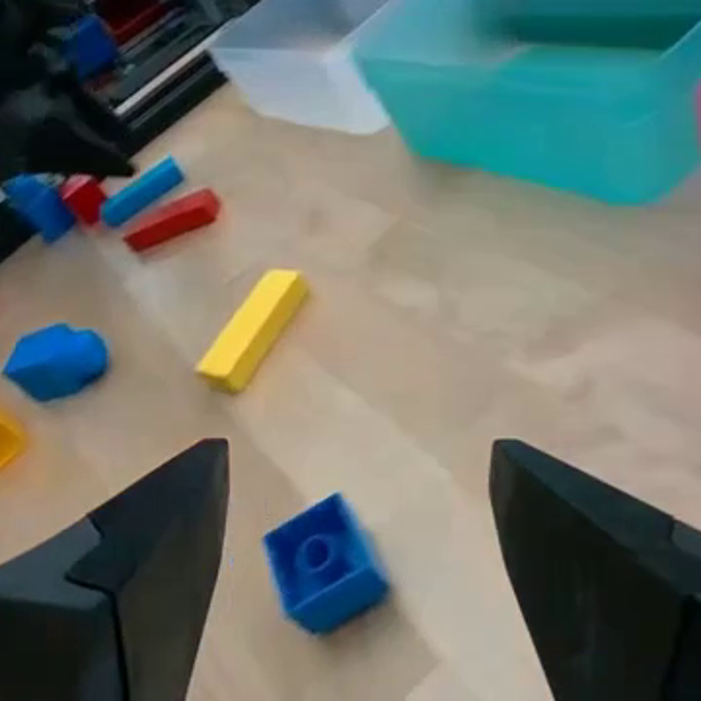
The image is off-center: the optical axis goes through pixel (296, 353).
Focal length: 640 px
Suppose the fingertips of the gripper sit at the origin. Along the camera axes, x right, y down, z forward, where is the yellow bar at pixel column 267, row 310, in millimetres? -28, -40, 215
